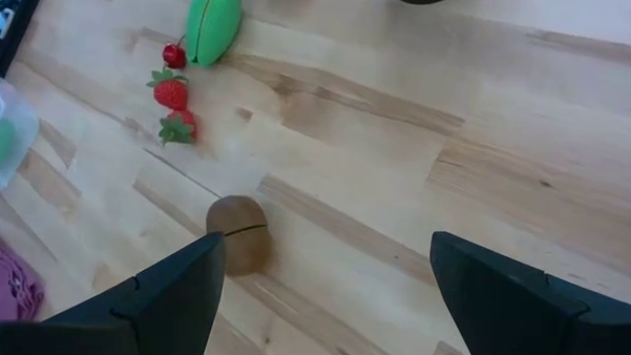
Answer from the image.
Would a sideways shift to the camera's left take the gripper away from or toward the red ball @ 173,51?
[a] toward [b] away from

[a]

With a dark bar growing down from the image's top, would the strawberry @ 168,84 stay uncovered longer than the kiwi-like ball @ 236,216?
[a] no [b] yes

[a]

